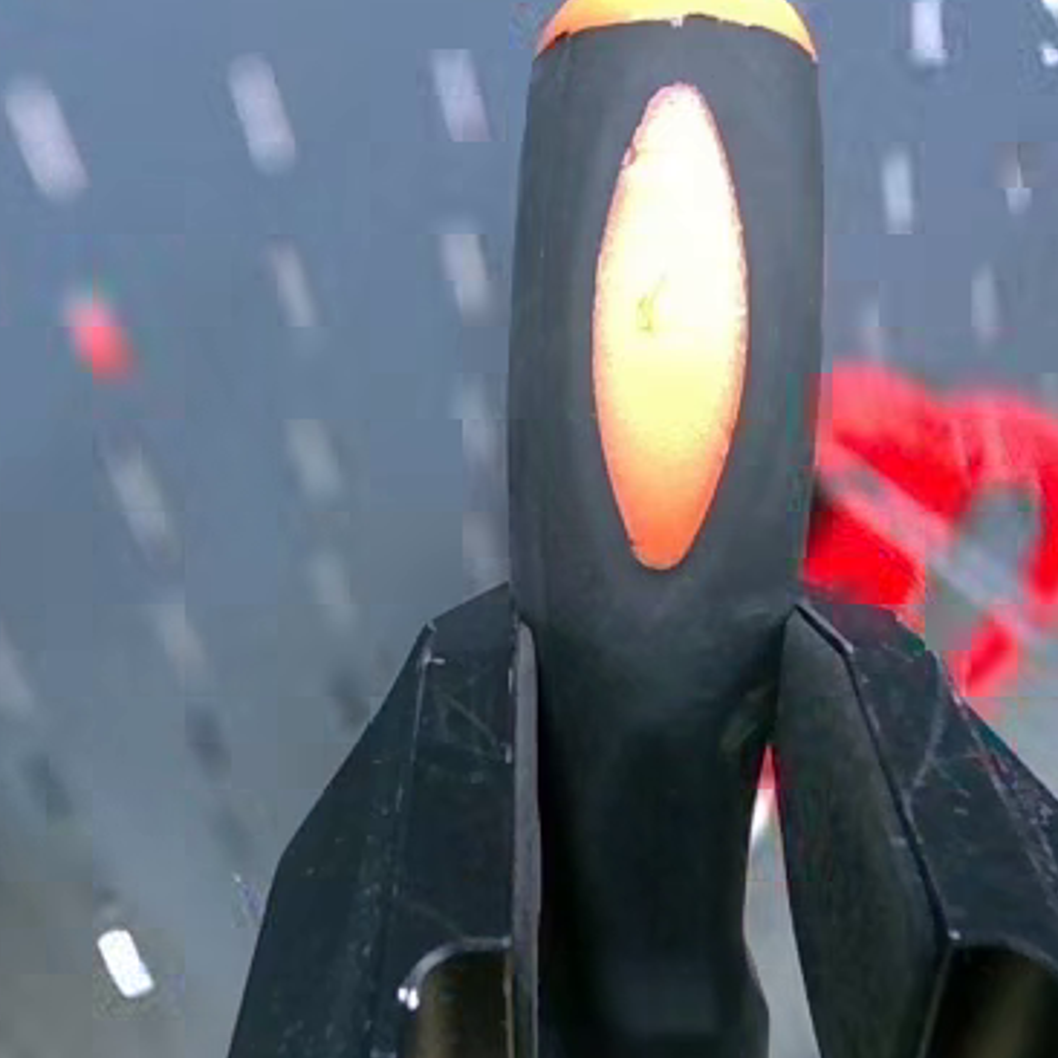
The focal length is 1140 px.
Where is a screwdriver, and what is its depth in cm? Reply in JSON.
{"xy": [663, 527], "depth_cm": 8.4}
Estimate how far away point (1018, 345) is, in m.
0.198
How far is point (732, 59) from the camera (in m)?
0.082
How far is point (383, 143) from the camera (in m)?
0.137
